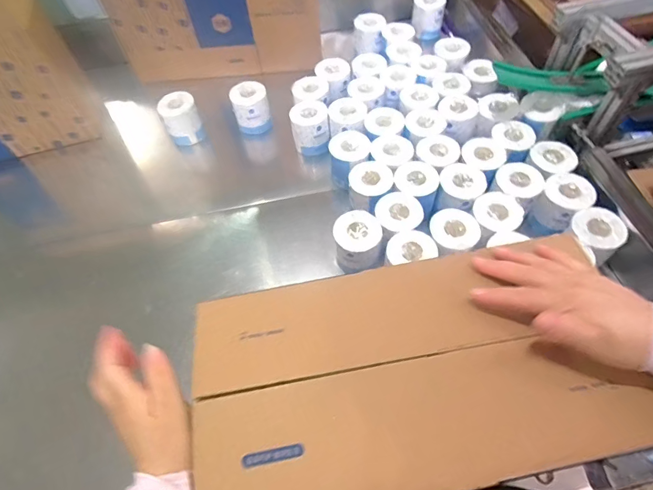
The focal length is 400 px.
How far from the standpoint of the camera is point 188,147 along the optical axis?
118.4cm

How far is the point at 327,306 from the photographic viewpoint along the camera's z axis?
15.43 inches

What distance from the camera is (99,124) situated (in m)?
1.224

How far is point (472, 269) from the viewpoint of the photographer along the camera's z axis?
40.0 cm

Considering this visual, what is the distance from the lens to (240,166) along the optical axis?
5.036ft

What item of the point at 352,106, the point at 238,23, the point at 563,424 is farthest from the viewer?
the point at 238,23

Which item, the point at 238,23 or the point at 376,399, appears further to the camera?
the point at 238,23

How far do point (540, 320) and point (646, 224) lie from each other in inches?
25.34

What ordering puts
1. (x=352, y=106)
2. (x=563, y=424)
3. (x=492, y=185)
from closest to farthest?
(x=563, y=424)
(x=492, y=185)
(x=352, y=106)

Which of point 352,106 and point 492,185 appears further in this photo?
point 352,106

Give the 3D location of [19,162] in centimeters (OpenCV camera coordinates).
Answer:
(-91.4, -24.4, 119.9)

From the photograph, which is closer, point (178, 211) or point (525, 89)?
point (525, 89)

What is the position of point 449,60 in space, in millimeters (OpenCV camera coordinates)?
(354, -531, 1158)

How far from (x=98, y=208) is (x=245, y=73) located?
631 mm

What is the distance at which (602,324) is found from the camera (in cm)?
31.5

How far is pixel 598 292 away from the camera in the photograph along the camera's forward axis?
1.120 feet

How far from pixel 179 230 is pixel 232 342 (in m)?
0.729

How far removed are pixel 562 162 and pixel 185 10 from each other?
1.083 m

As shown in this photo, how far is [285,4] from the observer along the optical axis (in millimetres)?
1129

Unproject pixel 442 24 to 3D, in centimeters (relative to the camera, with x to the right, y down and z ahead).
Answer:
(39.8, -75.3, 138.1)

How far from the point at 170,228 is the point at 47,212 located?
540 millimetres

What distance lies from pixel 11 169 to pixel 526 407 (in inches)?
57.20

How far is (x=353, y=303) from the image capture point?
39.1cm
